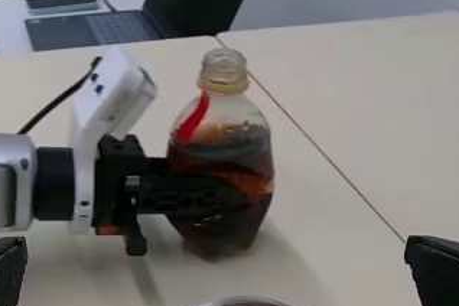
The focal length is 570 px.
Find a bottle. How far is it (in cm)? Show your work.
Position in the image: (218, 139)
Edge pixels: (167, 157), (270, 150)
Span in pixels = √((270 − 167)² + (157 − 150)²) = 103 px
Actual span ≈ 6.8 cm
Depth = focal length × actual span ÷ span in pixels = 570 × 6.8 ÷ 103 = 37.6 cm
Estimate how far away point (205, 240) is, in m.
0.405
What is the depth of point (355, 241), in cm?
44.0
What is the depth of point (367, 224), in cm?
45.6
